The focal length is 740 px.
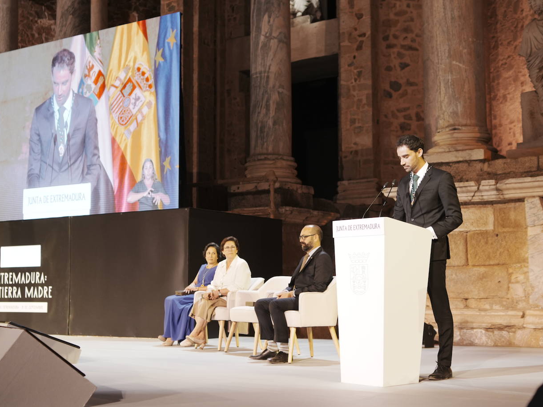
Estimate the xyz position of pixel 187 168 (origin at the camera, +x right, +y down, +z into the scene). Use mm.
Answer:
(-1586, -662, 13929)

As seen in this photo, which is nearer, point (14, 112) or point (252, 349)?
point (252, 349)

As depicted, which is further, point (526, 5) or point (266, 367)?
point (526, 5)

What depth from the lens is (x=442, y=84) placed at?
797 centimetres

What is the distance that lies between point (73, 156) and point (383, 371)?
6.93 m

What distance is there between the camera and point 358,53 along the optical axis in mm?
12636

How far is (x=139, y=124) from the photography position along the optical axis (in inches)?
366

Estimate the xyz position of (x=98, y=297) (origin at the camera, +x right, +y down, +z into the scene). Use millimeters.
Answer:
(-2115, 1144, 8958)

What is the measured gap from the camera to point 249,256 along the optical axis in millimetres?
9551

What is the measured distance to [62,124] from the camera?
9970mm

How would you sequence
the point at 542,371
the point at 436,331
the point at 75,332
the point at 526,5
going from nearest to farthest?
the point at 542,371
the point at 436,331
the point at 75,332
the point at 526,5

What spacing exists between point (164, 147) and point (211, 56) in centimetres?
593

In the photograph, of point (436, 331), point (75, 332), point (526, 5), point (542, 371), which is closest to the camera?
point (542, 371)

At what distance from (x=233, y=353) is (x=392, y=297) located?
9.45 feet

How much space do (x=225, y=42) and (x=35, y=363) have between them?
12.4 metres

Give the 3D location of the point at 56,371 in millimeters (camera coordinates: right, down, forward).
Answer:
(-894, 698, 3042)

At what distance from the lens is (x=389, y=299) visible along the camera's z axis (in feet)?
12.7

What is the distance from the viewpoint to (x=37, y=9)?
16881 mm

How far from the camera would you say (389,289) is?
12.7 ft

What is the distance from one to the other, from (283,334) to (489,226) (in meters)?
2.65

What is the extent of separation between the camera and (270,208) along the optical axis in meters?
10.9

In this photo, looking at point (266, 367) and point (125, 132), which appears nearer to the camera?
point (266, 367)

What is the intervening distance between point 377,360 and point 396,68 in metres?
9.49
